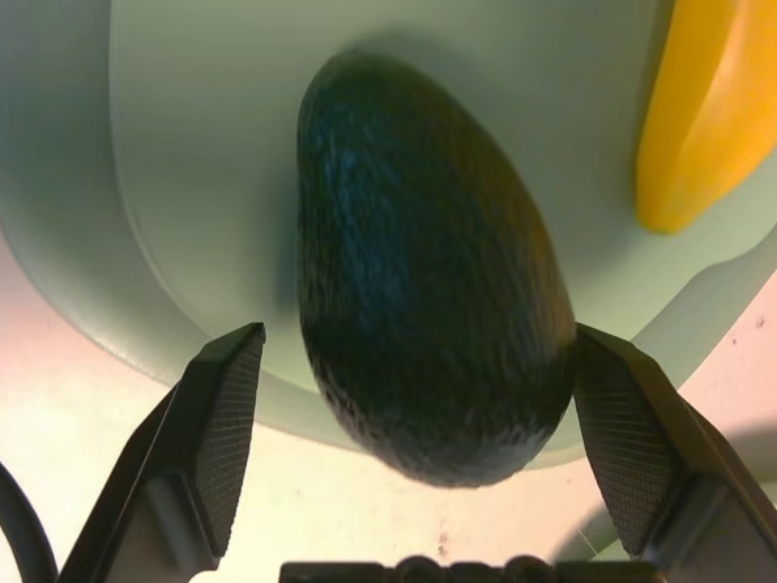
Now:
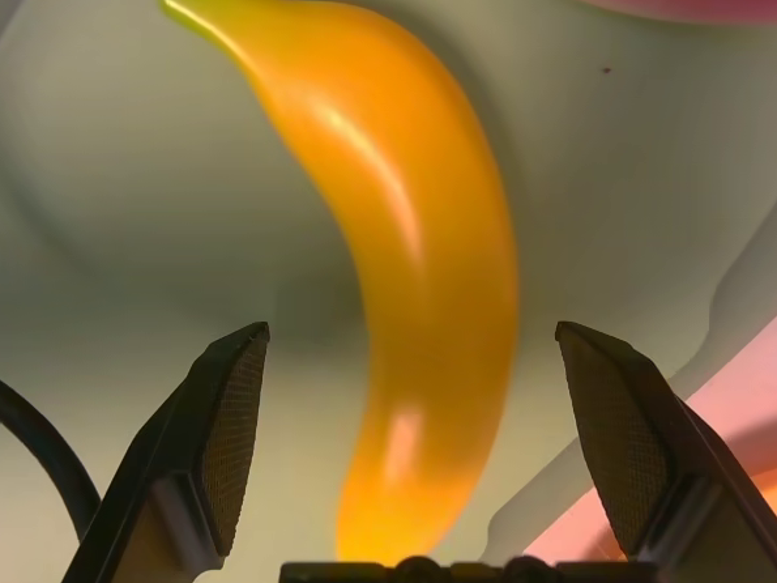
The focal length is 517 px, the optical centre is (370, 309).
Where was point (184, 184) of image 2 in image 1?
out of view
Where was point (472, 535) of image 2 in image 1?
[775, 213]
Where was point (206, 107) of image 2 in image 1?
out of view
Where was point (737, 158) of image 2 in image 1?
out of view
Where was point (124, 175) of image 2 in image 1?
out of view
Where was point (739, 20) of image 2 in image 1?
out of view
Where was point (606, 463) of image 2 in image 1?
on the gripper
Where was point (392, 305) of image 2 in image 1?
out of view
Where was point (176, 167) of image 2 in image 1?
out of view
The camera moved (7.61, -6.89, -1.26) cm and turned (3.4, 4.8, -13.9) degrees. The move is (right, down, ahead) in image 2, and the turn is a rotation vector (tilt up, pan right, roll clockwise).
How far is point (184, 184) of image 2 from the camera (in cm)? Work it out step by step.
In image 1: out of view, so can't triangulate
Depth ≈ 13.0 cm
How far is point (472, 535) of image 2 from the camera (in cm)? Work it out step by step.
In image 1: (775, 213)
Lens distortion: small
With the camera's turn undone = (775, 213) rotated by (-3.4, -4.8, 13.9) degrees = (715, 337)
Disparity in x = 715 - 472 = 243 px
Pixels from centre = 715 - 370 = 345 px
Depth = (focal length · move right - pixels from centre · move ahead) / disparity = (517 · 7.61 - 345 · (-1.26)) / 243 = (3934.37 - (-434.7)) / 243 = 4369.07 / 243 = 18.0 cm
